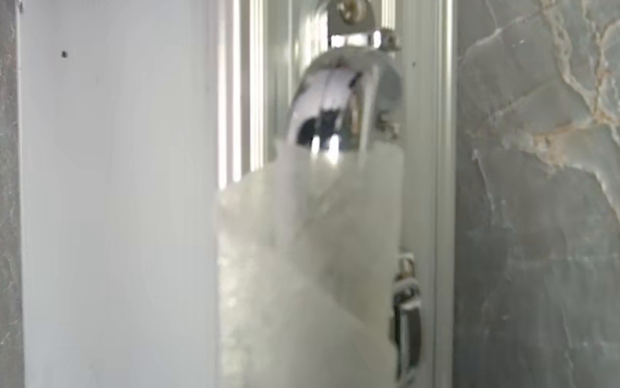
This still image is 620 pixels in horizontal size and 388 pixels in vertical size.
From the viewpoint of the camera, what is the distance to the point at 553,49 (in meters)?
0.166

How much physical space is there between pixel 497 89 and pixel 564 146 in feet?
0.090

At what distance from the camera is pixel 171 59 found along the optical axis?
0.114 meters

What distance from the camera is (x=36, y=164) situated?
252 mm

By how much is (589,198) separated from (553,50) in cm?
4.5

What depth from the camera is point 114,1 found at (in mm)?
145

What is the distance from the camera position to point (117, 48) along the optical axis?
144 mm

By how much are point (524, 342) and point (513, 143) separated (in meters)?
0.063

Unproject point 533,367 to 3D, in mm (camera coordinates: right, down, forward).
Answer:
(75, 53, 183)

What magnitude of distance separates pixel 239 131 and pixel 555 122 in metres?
0.118

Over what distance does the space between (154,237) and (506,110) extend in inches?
4.70

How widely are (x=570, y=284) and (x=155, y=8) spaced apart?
14.7cm

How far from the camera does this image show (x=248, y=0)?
3.64 inches

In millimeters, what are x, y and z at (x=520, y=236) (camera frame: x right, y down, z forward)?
(71, 12, 180)

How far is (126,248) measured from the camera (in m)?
0.151

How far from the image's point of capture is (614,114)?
159 millimetres

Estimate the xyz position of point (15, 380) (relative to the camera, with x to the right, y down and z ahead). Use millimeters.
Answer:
(-219, 127, 410)

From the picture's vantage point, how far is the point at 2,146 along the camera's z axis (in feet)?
1.288
